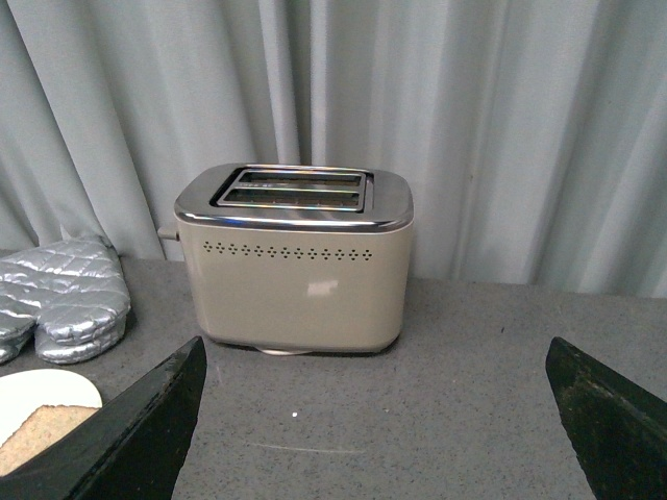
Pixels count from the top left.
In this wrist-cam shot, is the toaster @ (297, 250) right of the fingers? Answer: Nope.
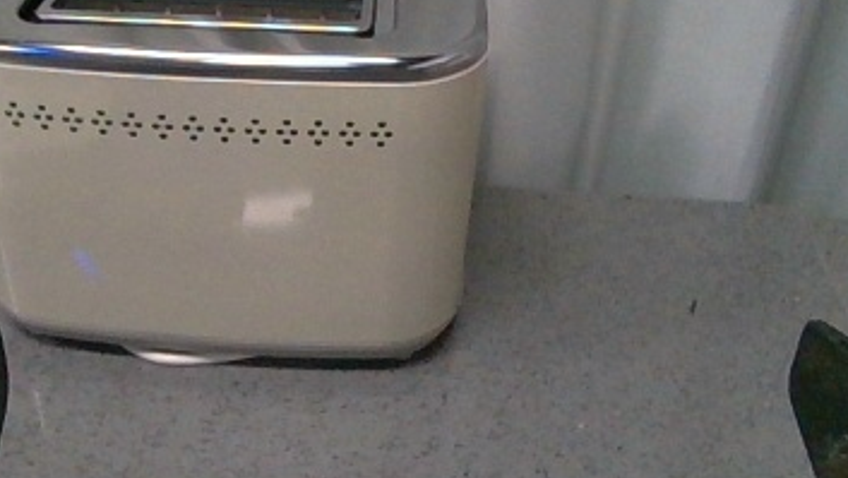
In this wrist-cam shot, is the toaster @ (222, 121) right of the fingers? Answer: Nope.
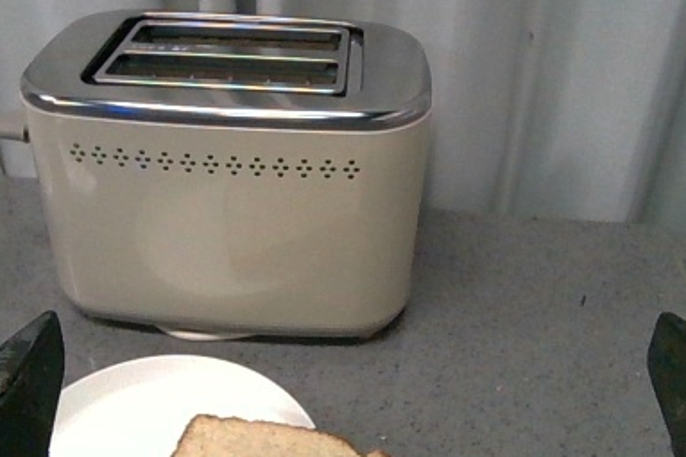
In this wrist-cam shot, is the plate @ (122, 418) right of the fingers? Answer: Nope.
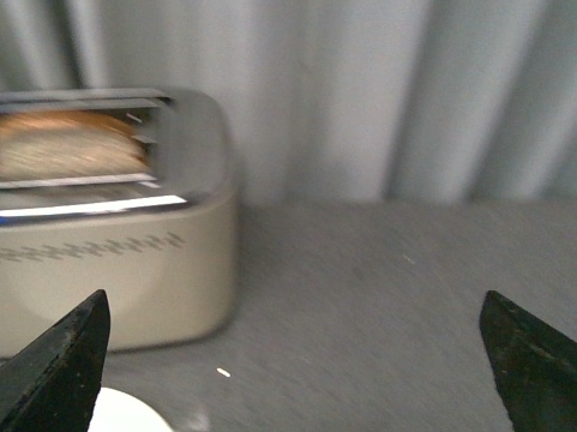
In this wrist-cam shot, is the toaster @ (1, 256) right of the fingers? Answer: Nope.
